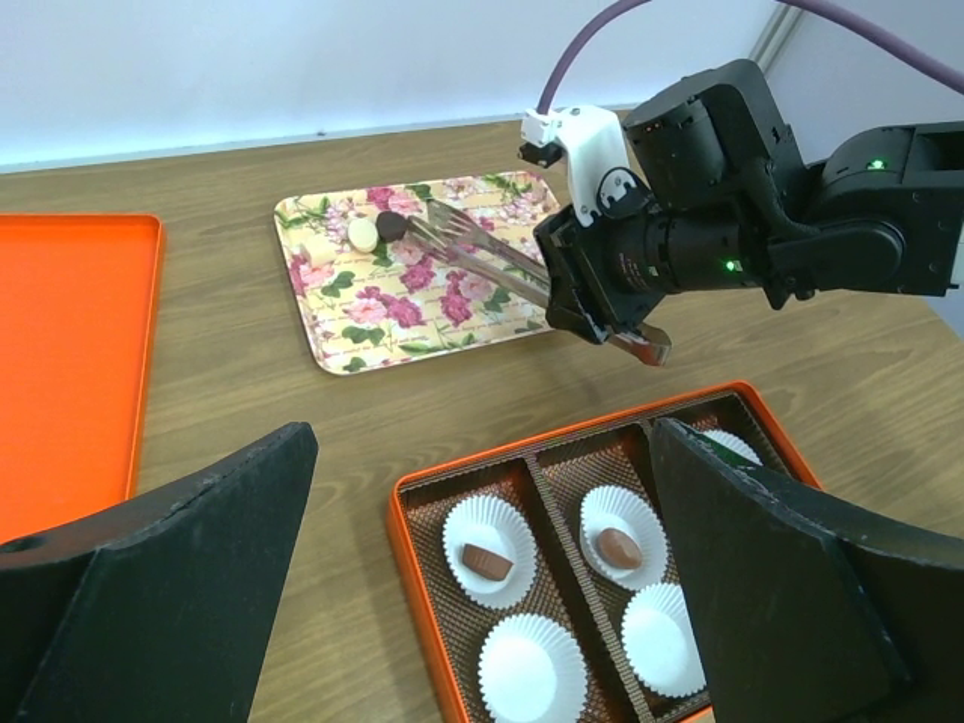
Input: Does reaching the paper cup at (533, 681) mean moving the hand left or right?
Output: Right.
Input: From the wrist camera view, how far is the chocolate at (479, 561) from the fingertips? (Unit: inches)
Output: 11.4 in.
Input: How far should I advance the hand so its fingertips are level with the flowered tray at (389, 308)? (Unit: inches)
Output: 11.8 in.
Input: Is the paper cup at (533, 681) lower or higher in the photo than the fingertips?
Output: Lower.
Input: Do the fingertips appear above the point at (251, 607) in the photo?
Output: Yes.
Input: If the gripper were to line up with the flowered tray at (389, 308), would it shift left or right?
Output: Left.
